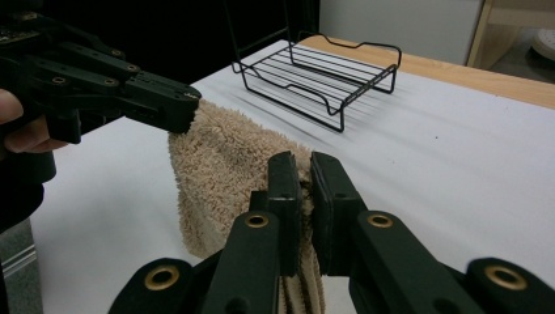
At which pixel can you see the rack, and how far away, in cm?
(321, 68), 47.9 centimeters

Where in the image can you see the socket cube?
no socket cube in this image

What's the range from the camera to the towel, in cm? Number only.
15.5

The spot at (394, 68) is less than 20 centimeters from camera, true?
no

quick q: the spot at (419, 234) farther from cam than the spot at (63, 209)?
no

